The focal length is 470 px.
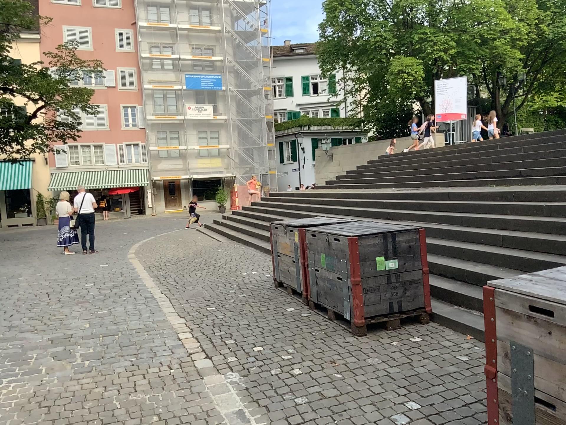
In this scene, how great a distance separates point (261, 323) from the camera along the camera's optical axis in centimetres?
495

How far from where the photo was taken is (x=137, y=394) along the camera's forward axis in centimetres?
341

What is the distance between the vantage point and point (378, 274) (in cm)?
442

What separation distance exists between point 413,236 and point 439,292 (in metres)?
0.86

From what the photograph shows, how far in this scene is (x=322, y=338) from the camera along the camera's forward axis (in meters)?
4.36

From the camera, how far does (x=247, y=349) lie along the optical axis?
420cm

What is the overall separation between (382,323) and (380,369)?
996mm

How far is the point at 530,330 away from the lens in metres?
1.98

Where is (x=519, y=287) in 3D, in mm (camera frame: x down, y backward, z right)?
(334, -2102, 1077)

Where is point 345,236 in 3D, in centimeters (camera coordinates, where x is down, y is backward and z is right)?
(23, -447, 63)

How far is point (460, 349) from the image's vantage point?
3.81m

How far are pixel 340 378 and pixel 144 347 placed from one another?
1980mm

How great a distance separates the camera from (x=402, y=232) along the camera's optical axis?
4.50 meters

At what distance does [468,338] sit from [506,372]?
6.37 feet

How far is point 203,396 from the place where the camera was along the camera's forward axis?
131 inches

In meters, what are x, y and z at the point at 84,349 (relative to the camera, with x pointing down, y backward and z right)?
(1.28, -4.41, -1.82)
